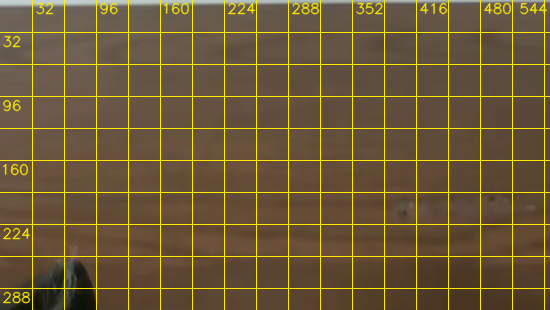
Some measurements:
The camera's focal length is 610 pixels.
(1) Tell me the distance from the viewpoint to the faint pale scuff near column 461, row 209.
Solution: Approximately 347 millimetres.
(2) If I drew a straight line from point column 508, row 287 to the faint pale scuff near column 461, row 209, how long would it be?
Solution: Around 59 millimetres.
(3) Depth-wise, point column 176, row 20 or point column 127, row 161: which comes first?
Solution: Point column 127, row 161.
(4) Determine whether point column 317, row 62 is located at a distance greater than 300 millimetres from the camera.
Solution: Yes.
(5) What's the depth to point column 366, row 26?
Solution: Looks like 556 millimetres.
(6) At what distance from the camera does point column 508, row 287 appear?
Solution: Somewhere near 300 millimetres.
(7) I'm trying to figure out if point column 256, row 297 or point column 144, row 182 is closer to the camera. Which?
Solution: point column 256, row 297
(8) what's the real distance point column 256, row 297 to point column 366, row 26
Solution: 318 millimetres
